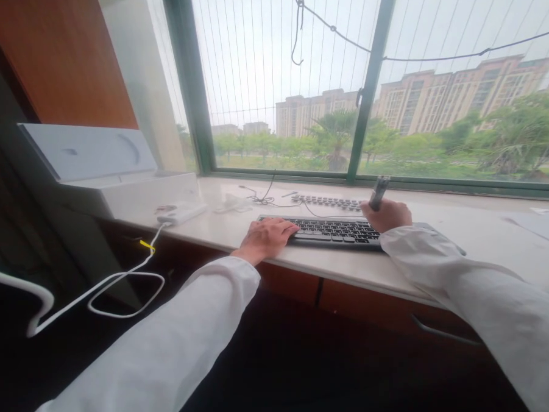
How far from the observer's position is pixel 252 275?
0.280 m

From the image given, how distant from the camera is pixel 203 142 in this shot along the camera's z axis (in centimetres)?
120.3

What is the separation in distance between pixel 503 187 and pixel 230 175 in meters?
1.334

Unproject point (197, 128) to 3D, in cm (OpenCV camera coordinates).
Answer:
(-47.3, -62.3, 114.8)

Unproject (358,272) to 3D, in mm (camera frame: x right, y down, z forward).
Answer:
(140, 148, 318)

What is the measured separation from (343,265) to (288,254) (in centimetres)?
10.2

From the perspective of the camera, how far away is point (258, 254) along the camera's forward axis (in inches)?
13.06

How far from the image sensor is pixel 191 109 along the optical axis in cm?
108.3

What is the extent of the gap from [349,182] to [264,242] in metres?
0.727

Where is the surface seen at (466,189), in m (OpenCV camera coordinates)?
(0.788, -0.091, 0.787)

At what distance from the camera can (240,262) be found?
29.0cm

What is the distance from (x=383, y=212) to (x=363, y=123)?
2.173 feet

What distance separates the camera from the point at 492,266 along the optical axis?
25.5 centimetres

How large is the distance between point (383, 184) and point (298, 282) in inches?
13.10

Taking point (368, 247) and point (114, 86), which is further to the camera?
point (114, 86)

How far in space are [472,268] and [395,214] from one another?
143 mm

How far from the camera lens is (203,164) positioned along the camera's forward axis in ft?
4.196

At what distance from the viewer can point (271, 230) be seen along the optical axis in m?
0.374

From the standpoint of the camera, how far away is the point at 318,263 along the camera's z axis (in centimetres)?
34.6
